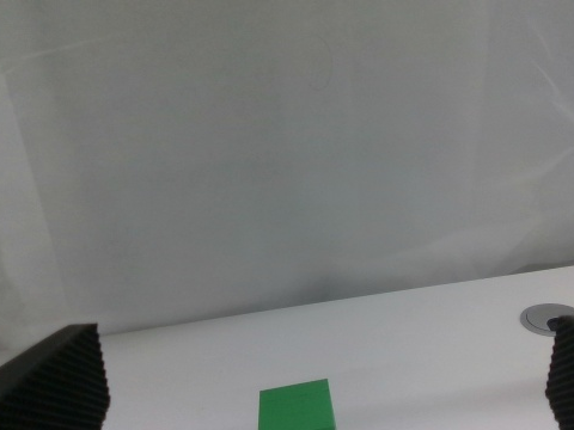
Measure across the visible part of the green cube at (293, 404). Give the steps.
Actual size ≈ 5.3 cm
Endpoints: (258, 404), (331, 404)
Size in pixels = 331 - 258 = 73 px
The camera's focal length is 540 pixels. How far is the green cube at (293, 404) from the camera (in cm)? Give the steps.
Depth = focal length · actual size / size in pixels = 540 · 5.3 / 73 = 39.2 cm
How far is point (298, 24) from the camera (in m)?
0.526
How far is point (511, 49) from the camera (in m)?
0.562
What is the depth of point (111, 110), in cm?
53.8
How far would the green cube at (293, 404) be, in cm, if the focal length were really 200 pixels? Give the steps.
Depth = focal length · actual size / size in pixels = 200 · 5.3 / 73 = 14.5 cm
